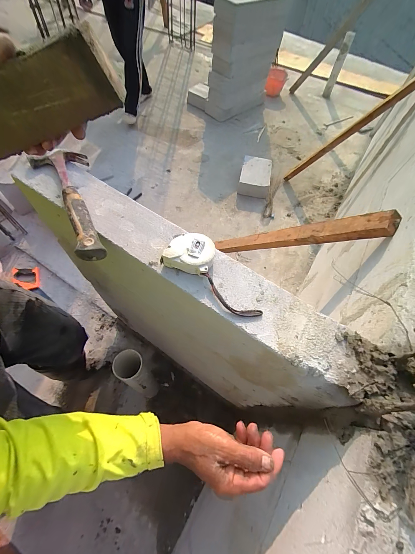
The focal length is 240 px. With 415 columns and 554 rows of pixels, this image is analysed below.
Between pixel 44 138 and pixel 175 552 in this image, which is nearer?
pixel 44 138

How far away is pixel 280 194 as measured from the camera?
179.8cm

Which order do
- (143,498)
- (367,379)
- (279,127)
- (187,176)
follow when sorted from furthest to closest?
(279,127), (187,176), (143,498), (367,379)

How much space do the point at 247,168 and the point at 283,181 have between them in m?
0.301

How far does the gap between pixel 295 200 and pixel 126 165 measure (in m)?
1.317

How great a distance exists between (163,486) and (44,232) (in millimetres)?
1478

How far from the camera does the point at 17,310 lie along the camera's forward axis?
53.4 centimetres

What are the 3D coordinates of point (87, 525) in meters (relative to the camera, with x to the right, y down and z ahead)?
(-0.420, 0.872, 0.850)

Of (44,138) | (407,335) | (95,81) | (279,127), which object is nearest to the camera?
(95,81)

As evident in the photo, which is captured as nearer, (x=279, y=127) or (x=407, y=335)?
(x=407, y=335)

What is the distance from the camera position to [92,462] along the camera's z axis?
0.291 metres

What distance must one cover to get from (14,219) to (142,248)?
4.809 feet

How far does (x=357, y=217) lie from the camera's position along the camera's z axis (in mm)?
642

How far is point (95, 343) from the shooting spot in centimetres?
115.2

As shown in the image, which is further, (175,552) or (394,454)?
(175,552)

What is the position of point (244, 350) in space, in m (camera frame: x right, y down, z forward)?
(0.063, 0.124, 0.408)

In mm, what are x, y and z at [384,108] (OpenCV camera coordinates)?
(826, -787, 1127)

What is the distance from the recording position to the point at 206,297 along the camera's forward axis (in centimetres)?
37.2

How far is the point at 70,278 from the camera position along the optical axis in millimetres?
1315

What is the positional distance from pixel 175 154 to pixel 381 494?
2206 millimetres

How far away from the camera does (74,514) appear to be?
857 millimetres

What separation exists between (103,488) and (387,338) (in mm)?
1102

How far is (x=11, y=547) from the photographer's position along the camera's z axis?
0.786 meters
